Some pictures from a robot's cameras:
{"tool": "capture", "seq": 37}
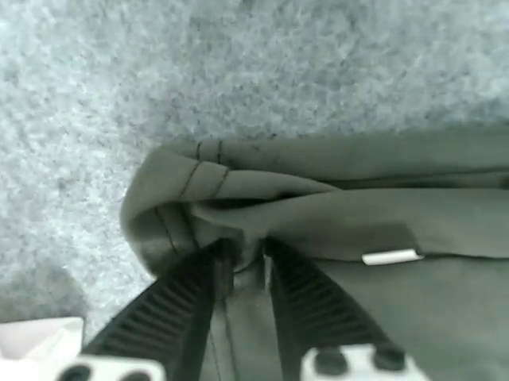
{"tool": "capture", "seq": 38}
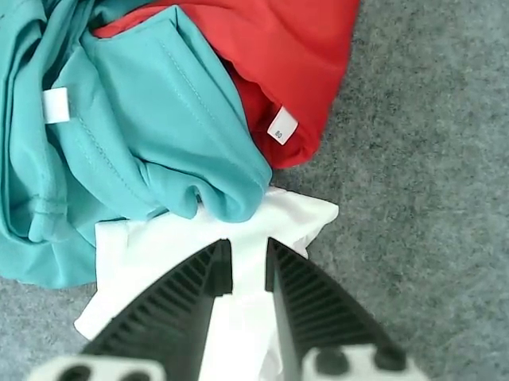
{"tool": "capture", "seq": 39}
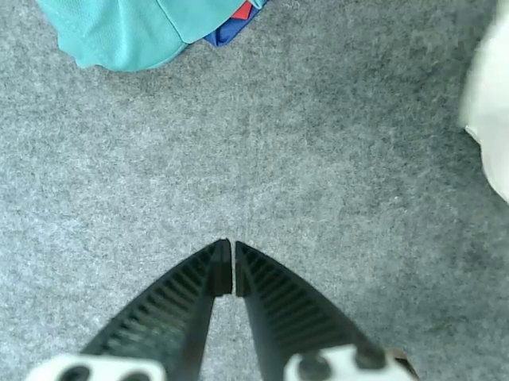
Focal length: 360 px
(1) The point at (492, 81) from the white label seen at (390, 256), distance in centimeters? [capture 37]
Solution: It's about 6.5 cm.
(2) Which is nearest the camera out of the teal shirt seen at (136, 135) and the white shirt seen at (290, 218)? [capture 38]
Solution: The teal shirt.
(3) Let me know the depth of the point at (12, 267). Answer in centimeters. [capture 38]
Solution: 17.3 cm, roughly.
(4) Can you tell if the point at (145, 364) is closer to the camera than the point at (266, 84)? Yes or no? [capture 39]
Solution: yes
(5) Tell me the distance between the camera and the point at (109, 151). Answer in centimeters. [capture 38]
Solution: The point at (109, 151) sits about 13.7 cm away.
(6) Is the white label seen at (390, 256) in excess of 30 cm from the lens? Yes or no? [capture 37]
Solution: no
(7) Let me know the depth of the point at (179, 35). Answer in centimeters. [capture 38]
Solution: 13.3 cm from the camera.
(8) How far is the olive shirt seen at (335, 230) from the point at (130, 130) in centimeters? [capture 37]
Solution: Straight line: 7.5 cm.
